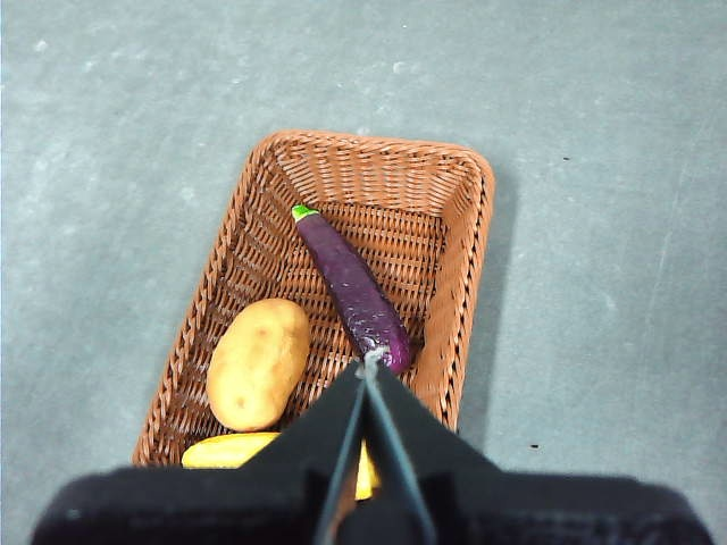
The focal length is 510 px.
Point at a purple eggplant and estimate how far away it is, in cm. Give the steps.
Position in the image: (372, 323)
Edges: (333, 298), (372, 274)
Size in the image = √((372 − 333)² + (298 − 274)²) = 46 px
Actual size ≈ 3.3 cm
Distance from the camera = focal length × actual size / size in the image = 510 × 3.3 / 46 = 36.6 cm
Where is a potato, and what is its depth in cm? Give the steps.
Position in the image: (261, 352)
Edges: (226, 426), (288, 301)
Size in the image = √((288 − 226)² + (426 − 301)²) = 140 px
Actual size ≈ 9.0 cm
Distance from the camera = focal length × actual size / size in the image = 510 × 9.0 / 140 = 32.8 cm
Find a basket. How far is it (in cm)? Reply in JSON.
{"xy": [410, 203], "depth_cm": 42.6}
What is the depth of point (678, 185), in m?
0.421
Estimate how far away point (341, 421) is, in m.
0.093
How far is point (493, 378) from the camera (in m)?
0.376
